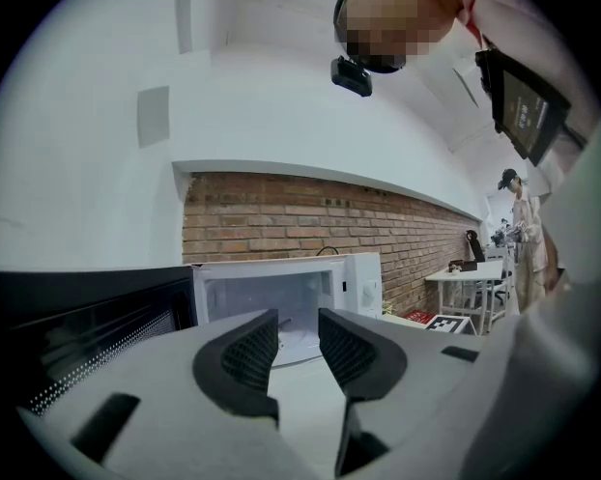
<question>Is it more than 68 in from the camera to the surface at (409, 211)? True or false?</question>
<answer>false</answer>
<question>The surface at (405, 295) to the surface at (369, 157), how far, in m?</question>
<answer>Close to 0.964 m.</answer>
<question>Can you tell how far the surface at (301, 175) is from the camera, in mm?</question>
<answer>It's 695 mm away.</answer>
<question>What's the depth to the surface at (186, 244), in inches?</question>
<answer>I'd estimate 21.3 in.</answer>
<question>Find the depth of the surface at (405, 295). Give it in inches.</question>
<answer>Approximately 35.0 in.</answer>
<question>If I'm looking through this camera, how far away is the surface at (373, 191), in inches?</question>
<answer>Somewhere near 36.7 in.</answer>
